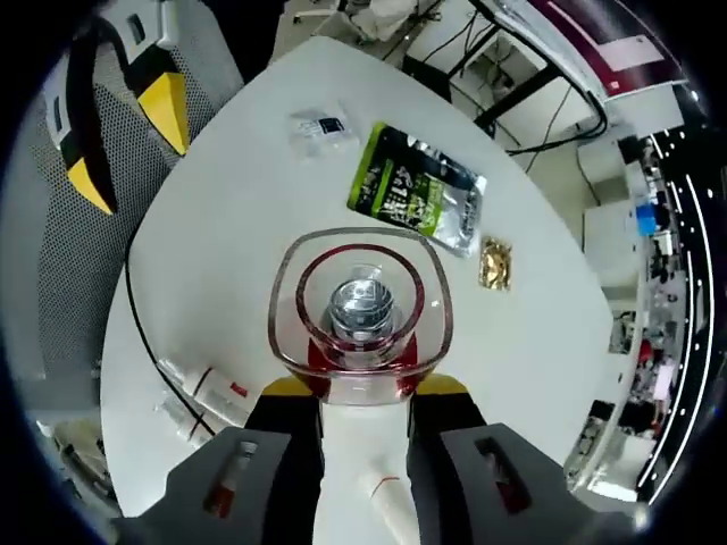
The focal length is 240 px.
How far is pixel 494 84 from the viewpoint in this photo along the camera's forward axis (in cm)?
123.9

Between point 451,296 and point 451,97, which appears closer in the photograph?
point 451,296

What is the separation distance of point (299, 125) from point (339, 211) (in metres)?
0.10

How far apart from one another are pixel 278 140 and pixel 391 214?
0.439 ft

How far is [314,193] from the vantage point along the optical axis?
20.7 centimetres

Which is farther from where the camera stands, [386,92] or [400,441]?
[386,92]

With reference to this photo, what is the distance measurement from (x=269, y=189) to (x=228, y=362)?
0.16 m

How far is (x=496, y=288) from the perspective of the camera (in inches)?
10.64

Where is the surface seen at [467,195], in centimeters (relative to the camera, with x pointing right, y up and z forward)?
(12.4, 8.9, 26.5)

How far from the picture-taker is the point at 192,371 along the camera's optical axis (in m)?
0.14

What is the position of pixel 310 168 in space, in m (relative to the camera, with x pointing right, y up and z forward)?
(-0.051, 0.094, 0.207)

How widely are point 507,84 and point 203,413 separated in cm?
215.3

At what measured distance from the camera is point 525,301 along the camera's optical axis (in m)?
0.29

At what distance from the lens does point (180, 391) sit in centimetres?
14.5

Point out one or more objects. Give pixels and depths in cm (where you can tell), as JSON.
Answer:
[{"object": "white pump bottle", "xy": [361, 305]}, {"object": "white table", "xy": [227, 249], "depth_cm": 18.0}, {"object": "clear sachet", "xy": [320, 128]}]

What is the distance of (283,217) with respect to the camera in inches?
7.76

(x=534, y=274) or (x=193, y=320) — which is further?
(x=534, y=274)

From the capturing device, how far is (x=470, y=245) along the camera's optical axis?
260 mm
